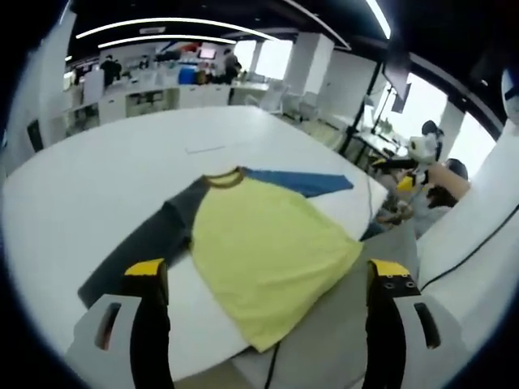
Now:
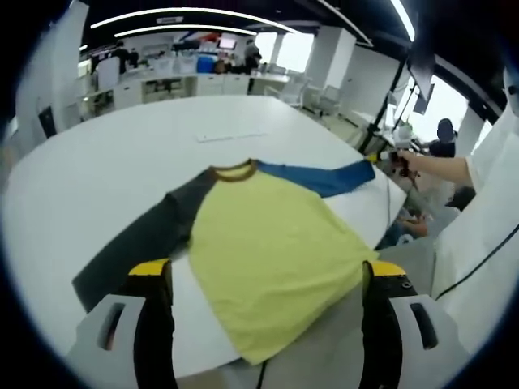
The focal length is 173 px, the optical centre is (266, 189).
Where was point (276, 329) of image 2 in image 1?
[278, 316]
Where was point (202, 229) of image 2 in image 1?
[201, 232]
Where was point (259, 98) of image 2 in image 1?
[241, 108]
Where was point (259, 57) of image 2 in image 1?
[239, 66]
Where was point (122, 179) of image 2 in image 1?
[119, 190]
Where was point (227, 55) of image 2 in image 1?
[207, 65]
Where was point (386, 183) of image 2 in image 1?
[366, 181]
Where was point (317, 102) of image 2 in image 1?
[297, 108]
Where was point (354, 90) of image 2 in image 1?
[333, 94]
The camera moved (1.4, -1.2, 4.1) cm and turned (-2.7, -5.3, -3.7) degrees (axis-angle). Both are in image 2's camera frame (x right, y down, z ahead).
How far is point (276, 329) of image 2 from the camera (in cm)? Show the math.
In image 1: (278, 316)
Lens distortion: too large to triangulate
Estimated depth ≈ 20.4 cm
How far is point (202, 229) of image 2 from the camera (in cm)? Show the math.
In image 1: (201, 232)
Lens distortion: too large to triangulate
Estimated depth ≈ 31.1 cm
